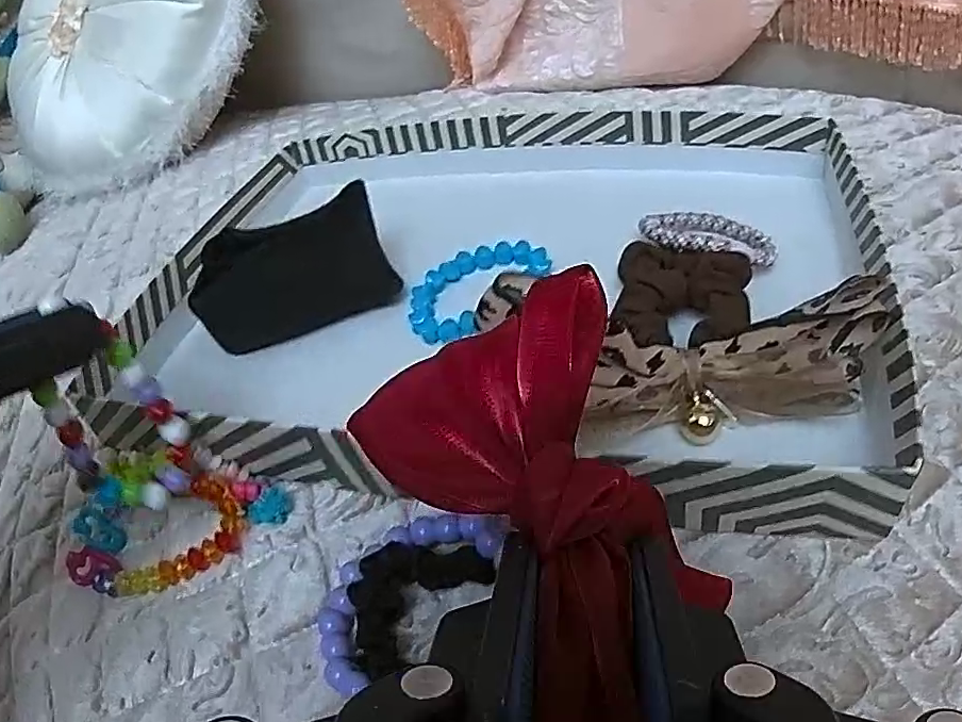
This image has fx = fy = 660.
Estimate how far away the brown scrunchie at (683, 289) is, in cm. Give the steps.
Actual span ≈ 4.8 cm
Edges: (620, 290), (749, 305)
Span in pixels = √((749 - 620)² + (305 - 290)²) = 130 px
Distance = focal length × actual span / span in pixels = 660 × 4.8 / 130 = 24.4 cm
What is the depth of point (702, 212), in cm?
30.9
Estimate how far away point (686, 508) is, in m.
0.181
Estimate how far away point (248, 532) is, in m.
0.209
